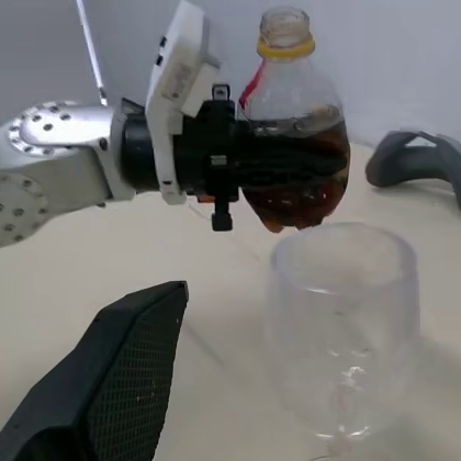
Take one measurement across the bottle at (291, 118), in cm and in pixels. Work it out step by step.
Actual size: about 5.7 cm
Edges: (249, 121), (342, 116)
Apparent size = sqrt((342 - 249)^2 + (121 - 116)^2) = 93 px
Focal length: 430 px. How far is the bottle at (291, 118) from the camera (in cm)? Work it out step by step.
Distance from the camera = focal length * actual size / apparent size = 430 * 5.7 / 93 = 26.4 cm
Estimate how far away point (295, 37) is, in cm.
23.3
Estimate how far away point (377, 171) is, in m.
0.608
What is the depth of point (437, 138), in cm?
53.2
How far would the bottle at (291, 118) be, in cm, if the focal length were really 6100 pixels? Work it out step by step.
Distance from the camera = focal length * actual size / apparent size = 6100 * 5.7 / 93 = 373.9 cm
